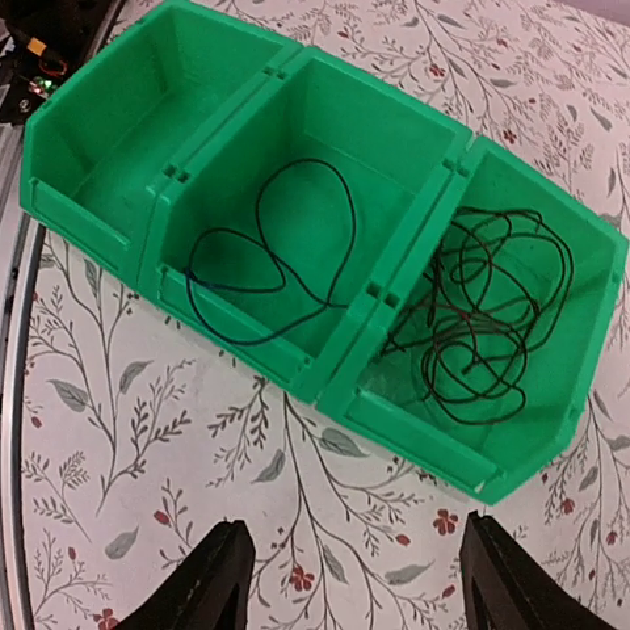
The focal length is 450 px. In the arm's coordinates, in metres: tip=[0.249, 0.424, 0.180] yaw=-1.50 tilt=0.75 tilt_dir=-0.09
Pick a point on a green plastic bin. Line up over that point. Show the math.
Green plastic bin: pixel (370, 397)
Spot straight below the gripper: (311, 484)
Offset right in the picture ~ 0.028 m
Offset up in the picture ~ 0.047 m
Picture right, in the arm's axes = (cos(yaw), sin(yaw)) = (cos(-1.50), sin(-1.50)) = (0.071, -0.997)
Picture up, in the arm's axes = (-sin(yaw), cos(yaw)) = (0.997, 0.071)
Move = offset right * picture right + offset up * picture up = 0.028 * (0.071, -0.997) + 0.047 * (0.997, 0.071) = (0.049, -0.025) m
Target = tip + move = (0.249, 0.424) + (0.049, -0.025) = (0.298, 0.399) m
Distance to move = sqrt(0.049**2 + (-0.025)**2) = 0.055 m
Lined up to begin with (within 0.02 m)? 0.055 >= 0.02, so no
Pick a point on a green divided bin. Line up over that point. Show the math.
Green divided bin: pixel (131, 117)
Spot straight below the gripper: (311, 484)
Offset right in the picture ~ -0.142 m
Offset up in the picture ~ 0.255 m
Picture right, in the arm's axes = (cos(yaw), sin(yaw)) = (cos(-1.50), sin(-1.50)) = (0.071, -0.997)
Picture up, in the arm's axes = (-sin(yaw), cos(yaw)) = (0.997, 0.071)
Move = offset right * picture right + offset up * picture up = -0.142 * (0.071, -0.997) + 0.255 * (0.997, 0.071) = (0.244, 0.160) m
Target = tip + move = (0.249, 0.424) + (0.244, 0.160) = (0.493, 0.584) m
Distance to move = sqrt(0.244**2 + 0.160**2) = 0.292 m
Lined up to begin with (within 0.02 m)? 0.292 >= 0.02, so no
